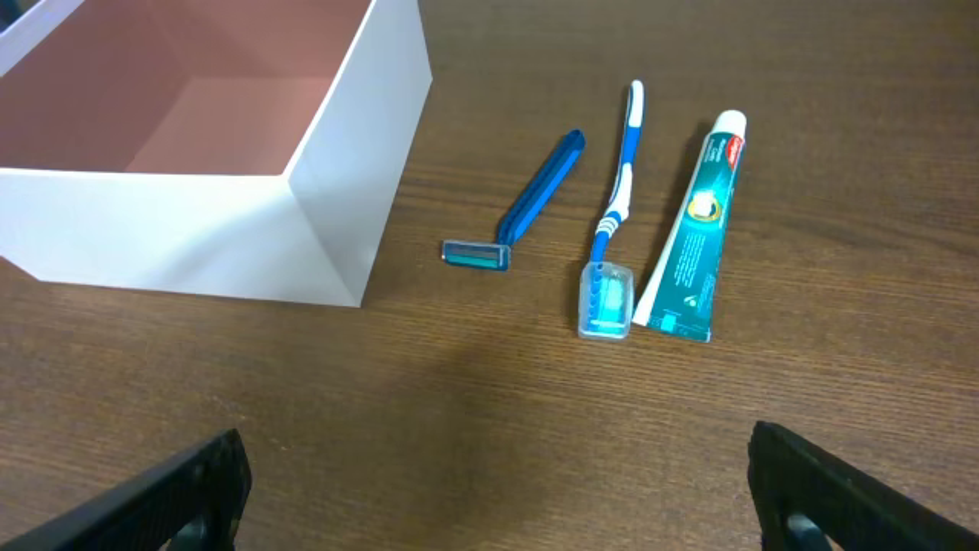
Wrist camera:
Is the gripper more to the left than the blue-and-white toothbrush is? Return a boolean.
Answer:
true
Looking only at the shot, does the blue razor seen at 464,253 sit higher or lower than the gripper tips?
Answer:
higher
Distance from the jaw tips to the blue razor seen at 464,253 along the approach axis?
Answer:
17.0 centimetres
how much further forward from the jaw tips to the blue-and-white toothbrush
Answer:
13.7 centimetres
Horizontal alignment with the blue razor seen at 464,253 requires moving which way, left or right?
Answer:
left
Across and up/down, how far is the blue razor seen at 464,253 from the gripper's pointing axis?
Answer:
1.2 centimetres left, 2.8 centimetres down
